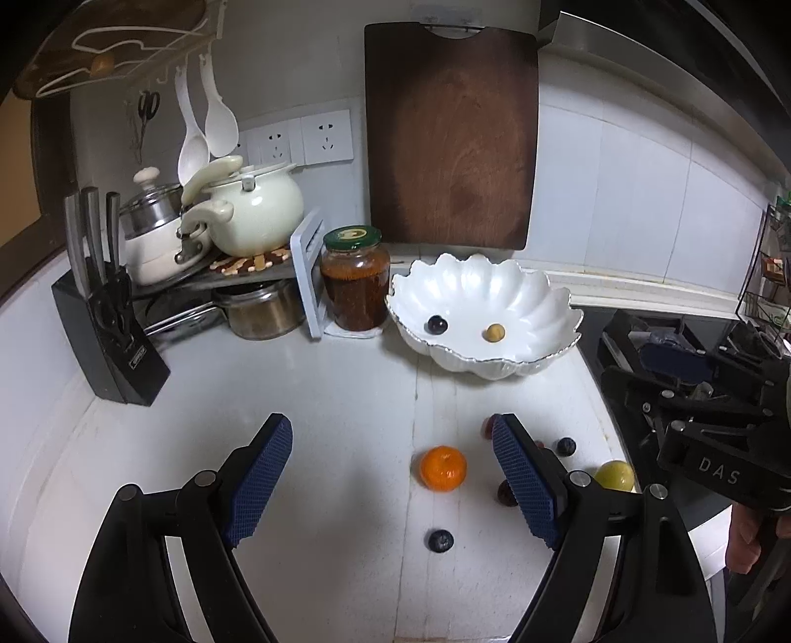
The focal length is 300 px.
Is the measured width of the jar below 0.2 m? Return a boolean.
True

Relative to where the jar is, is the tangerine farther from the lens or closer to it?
Closer

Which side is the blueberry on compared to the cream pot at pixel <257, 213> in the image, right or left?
Right

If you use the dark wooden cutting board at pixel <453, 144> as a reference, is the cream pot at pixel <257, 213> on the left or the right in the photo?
Left

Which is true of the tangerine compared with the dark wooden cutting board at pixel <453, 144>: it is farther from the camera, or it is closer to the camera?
Closer

